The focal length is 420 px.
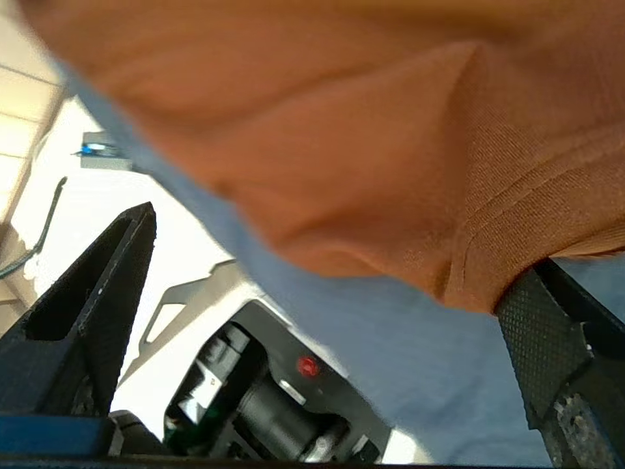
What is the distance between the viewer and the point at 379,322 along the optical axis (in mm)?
228

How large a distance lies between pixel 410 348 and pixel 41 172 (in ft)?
4.83

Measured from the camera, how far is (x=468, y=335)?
201 millimetres

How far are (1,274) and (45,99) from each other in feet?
1.90

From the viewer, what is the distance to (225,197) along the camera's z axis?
0.863 feet

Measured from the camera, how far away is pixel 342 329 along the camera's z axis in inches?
9.72

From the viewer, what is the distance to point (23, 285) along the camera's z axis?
4.350ft

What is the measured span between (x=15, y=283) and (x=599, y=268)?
164.2 cm

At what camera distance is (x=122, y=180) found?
114.7cm

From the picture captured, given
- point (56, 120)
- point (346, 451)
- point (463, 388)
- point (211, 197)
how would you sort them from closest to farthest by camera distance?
point (463, 388) → point (211, 197) → point (346, 451) → point (56, 120)

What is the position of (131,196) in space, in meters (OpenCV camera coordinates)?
(-0.508, -0.107, 1.126)

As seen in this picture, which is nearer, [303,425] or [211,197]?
[211,197]

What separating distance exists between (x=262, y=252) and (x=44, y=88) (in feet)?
4.19

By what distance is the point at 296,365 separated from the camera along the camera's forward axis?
61.6 centimetres

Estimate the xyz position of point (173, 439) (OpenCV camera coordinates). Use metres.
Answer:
(-0.256, 0.375, 0.739)

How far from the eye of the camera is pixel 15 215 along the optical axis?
1.36 meters

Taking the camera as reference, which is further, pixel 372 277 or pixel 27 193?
pixel 27 193

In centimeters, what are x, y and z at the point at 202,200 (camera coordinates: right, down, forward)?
(-7.9, -2.4, 29.3)

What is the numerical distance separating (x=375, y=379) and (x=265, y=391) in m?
0.48

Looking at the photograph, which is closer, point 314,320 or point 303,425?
point 314,320

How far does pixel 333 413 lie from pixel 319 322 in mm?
429

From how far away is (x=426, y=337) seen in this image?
8.39 inches

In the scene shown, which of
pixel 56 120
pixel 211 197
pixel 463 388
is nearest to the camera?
pixel 463 388
